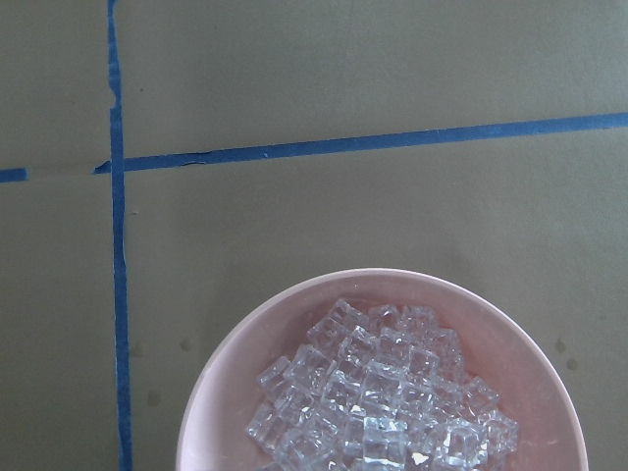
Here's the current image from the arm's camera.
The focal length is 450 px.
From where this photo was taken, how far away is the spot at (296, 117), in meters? About 0.344 meters
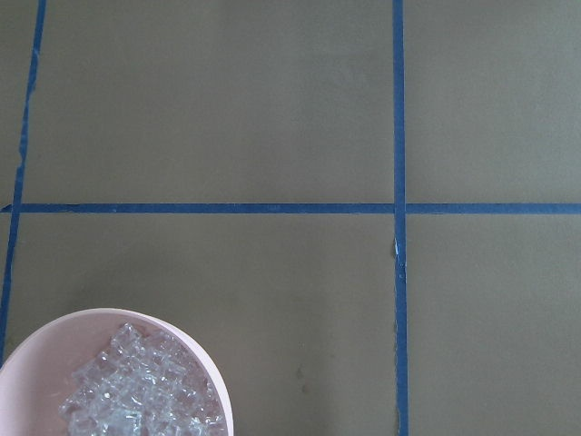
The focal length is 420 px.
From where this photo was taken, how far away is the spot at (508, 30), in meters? About 0.417 meters
